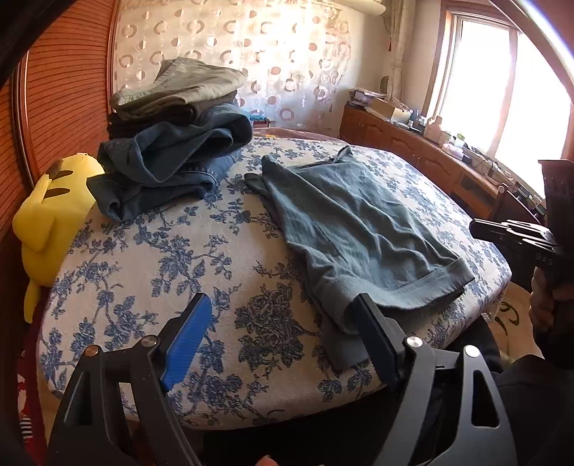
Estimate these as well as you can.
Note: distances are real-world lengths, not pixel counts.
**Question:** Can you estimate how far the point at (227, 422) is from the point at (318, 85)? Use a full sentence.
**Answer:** The point at (227, 422) lies at a distance from the point at (318, 85) of about 240.9 centimeters.

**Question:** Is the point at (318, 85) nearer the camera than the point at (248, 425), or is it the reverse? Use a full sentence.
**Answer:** Comparing the point at (318, 85) and the point at (248, 425), the smaller distance from the camera belongs to the point at (248, 425).

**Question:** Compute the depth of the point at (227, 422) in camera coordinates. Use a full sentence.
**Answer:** The photo places the point at (227, 422) at a depth of 10.2 centimeters.

